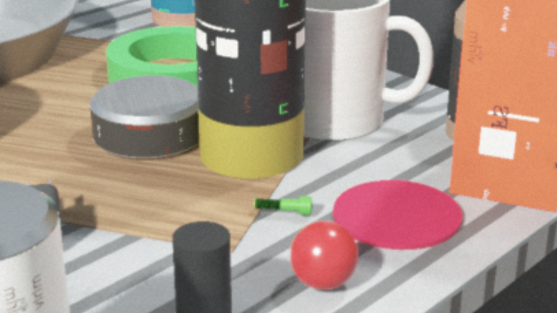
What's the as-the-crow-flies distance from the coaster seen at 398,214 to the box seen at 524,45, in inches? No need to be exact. Roughly 5 inches.
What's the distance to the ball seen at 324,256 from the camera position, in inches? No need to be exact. Roughly 22 inches.
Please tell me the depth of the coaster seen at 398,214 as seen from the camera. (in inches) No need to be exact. Roughly 25 inches.
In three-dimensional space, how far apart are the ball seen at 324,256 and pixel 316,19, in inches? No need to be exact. Roughly 9 inches.
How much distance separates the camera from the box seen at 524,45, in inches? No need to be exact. Roughly 24 inches.
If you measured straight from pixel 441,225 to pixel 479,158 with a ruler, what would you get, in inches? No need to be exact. Roughly 2 inches.
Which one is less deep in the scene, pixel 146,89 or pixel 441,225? Pixel 441,225.
